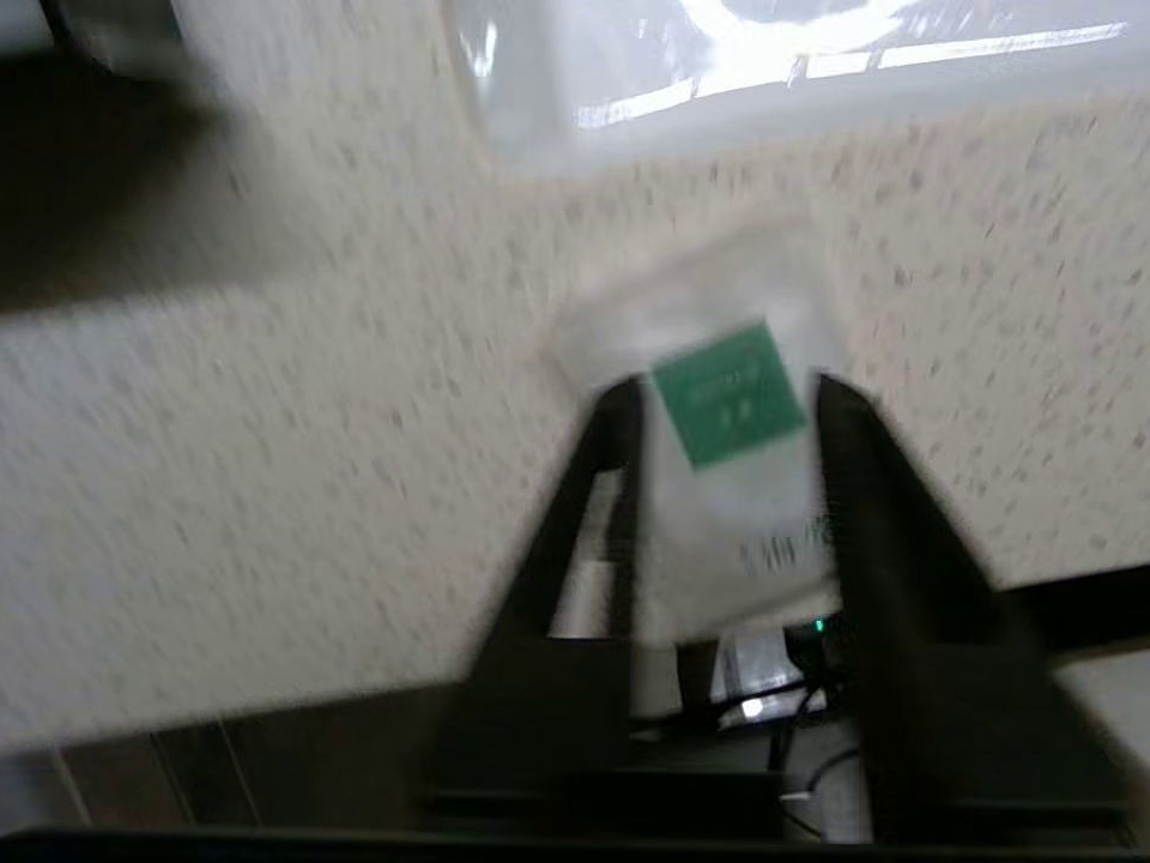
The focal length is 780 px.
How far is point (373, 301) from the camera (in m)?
0.187
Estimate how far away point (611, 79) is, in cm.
17.6
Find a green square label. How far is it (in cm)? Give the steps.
Location: (722, 385)
Endpoints: (672, 420), (785, 373)
Span in pixels = sqrt((785 - 672)^2 + (420 - 373)^2) = 122 px
True span: about 2.9 cm
Distance = focal length * true span / span in pixels = 780 * 2.9 / 122 = 18.5 cm
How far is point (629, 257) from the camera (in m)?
0.186
